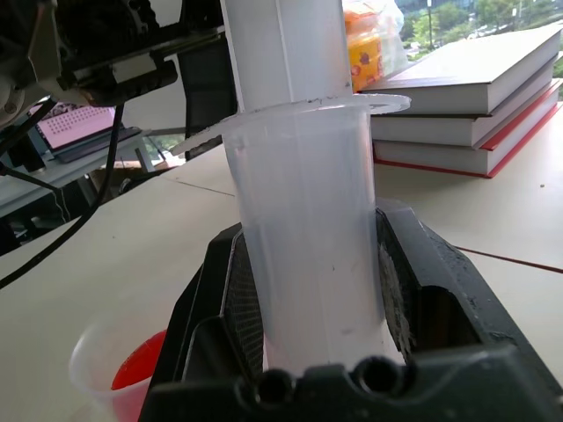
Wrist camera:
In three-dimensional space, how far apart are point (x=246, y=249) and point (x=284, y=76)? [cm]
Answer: Straight line: 4.3 cm.
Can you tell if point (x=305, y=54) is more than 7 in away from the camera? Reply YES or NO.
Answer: NO.
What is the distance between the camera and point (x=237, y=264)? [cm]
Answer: About 8.2 cm from the camera.
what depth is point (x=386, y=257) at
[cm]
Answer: 7.7 cm from the camera.
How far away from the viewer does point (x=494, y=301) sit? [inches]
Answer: Around 2.4 in.
